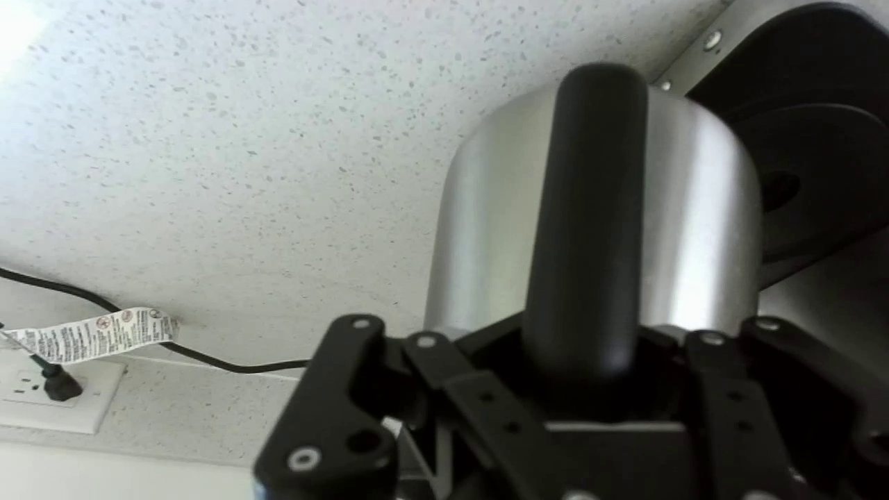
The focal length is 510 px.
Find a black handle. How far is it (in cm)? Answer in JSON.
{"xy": [581, 306], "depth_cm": 12.4}
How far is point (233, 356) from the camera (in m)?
0.563
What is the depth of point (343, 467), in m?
0.085
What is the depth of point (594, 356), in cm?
12.1
